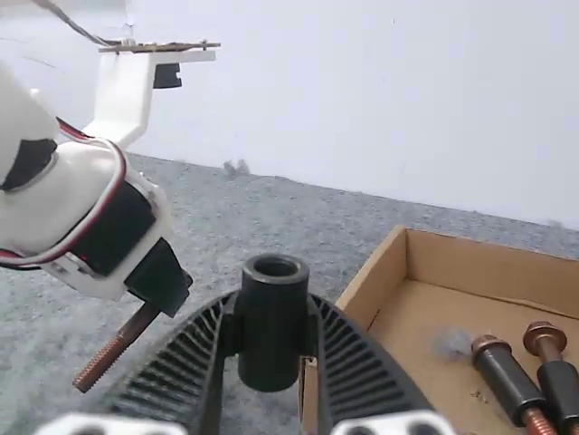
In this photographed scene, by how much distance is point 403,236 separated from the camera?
0.896 ft

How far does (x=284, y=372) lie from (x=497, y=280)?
193 mm

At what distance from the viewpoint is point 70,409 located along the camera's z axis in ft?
0.650

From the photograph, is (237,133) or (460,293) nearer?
(460,293)

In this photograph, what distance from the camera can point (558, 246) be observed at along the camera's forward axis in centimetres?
33.0

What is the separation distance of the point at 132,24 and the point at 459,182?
1.449 feet

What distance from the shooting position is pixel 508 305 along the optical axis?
25.2cm

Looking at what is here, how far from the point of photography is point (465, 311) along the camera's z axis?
0.821 feet

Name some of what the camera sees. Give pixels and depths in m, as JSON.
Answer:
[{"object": "white wall", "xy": [379, 99], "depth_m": 0.412}, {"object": "upright black sleeve", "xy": [271, 332], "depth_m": 0.108}]

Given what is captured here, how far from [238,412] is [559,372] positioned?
14.8 centimetres

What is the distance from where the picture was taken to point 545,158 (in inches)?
14.12

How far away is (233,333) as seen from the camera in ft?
0.363

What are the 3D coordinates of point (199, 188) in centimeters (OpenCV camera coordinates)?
(-9.9, -2.9, 46.9)

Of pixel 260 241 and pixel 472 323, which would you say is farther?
pixel 260 241

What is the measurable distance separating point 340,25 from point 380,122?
103 millimetres

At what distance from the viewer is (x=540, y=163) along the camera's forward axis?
1.188ft

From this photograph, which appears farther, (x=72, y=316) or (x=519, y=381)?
(x=72, y=316)

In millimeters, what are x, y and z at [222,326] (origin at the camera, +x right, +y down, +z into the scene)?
(-16, 29, 106)
